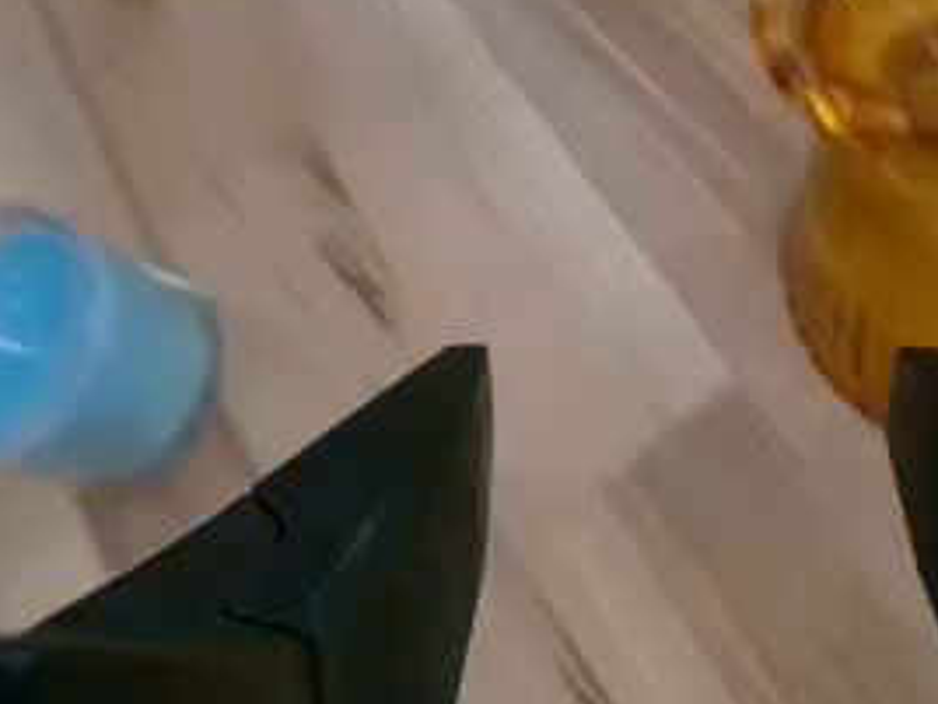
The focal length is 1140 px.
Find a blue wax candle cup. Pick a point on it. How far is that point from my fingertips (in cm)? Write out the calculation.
Where the fingertips would meet: pixel (713, 395), depth ≈ 10.9 cm
Blue wax candle cup: pixel (47, 380), depth ≈ 21.8 cm
Ahead = object depth - fingertip depth = 21.8 - 10.9 = 10.9 cm
Right of the fingertips ≈ -11.7 cm
Down from the fingertips ≈ 1.6 cm
Distance = √(ahead² + right² + down²) = √(10.9² + (-11.7)² + 1.6²) = 16.1 cm
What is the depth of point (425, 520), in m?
0.079
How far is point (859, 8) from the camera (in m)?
0.132
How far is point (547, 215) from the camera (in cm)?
23.9
